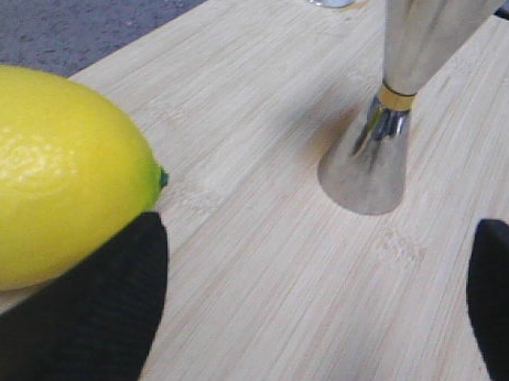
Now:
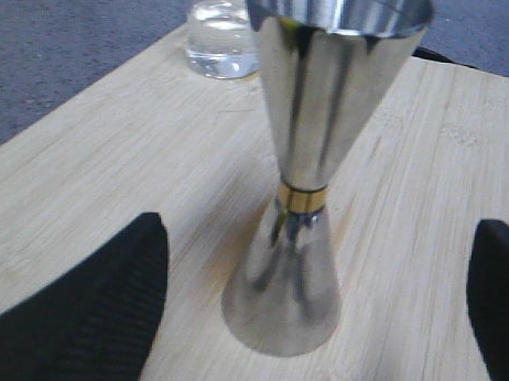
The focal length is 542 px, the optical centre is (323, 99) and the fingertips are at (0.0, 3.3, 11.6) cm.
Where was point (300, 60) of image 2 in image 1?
out of view
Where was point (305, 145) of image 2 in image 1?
[410, 58]
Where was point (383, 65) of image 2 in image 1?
[482, 7]
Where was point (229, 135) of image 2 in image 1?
[326, 53]
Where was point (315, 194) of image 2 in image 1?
[406, 98]
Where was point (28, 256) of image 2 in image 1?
[181, 111]
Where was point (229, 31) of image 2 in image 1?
out of view
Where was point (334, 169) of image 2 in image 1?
[425, 81]
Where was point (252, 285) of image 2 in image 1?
[346, 157]
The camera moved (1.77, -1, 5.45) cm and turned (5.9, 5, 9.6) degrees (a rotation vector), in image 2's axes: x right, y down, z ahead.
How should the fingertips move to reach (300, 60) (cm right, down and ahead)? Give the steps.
Same point in image 1: out of view, so can't triangulate
Depth by eye: about 11.9 cm
Right of the camera = (x - centre x) * depth / focal length = (300 - 323) * 11.9 / 542 = -0.5 cm
Down from the camera = (y - centre y) * depth / focal length = (60 - 99) * 11.9 / 542 = -0.9 cm
Offset = (right, down, depth) - fingertips = (-0.5, -0.9, 11.9) - (0.0, 3.3, 11.6) = (-0.5, -4.2, 0.3) cm
Between the fingers? no
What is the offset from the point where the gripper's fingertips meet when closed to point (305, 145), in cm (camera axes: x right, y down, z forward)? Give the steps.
Same point in image 1: (410, 58)
Lens distortion: small
With the camera's turn undone = (410, 58) rotated by (-5.9, -5, -9.6) degrees = (359, 104)
Shift in x = 359 - 305 = 54 px
Pixels from centre = 359 - 323 = 36 px
Depth = (focal length * move right - pixels from centre * move ahead) / shift = (542 * 1.77 - 36 * 5.45) / 54 = (959.34 - 196.2) / 54 = 763.14 / 54 = 14.1 cm
Right of the camera = (x - centre x) * depth / focal length = (305 - 323) * 14.1 / 542 = -0.5 cm
Down from the camera = (y - centre y) * depth / focal length = (145 - 99) * 14.1 / 542 = 1.2 cm
Offset = (right, down, depth) - fingertips = (-0.5, 1.2, 14.1) - (0.0, 3.3, 11.6) = (-0.5, -2.1, 2.5) cm
Between the fingers? no
